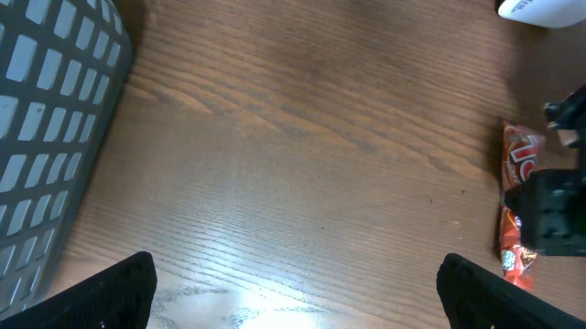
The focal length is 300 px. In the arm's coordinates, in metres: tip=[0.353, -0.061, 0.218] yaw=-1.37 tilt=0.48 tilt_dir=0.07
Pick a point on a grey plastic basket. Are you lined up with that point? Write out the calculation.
Grey plastic basket: pixel (66, 49)
Going straight down, the gripper lands at: (279, 199)
Error right in the image ≈ -0.149 m
Error up in the image ≈ 0.113 m
Image right, in the arm's axes = (cos(yaw), sin(yaw)) = (cos(-1.37), sin(-1.37)) = (0.199, -0.980)
Image up, in the arm's axes = (-sin(yaw), cos(yaw)) = (0.980, 0.199)
Move = error right × image right + error up × image up = -0.149 × (0.199, -0.980) + 0.113 × (0.980, 0.199) = (0.081, 0.169) m
New position = tip + move = (0.353, -0.061) + (0.081, 0.169) = (0.434, 0.108) m
Length of the move = √(0.081² + 0.169²) = 0.187 m
Lined up (within 0.02 m)? 0.187 ≥ 0.02, so no
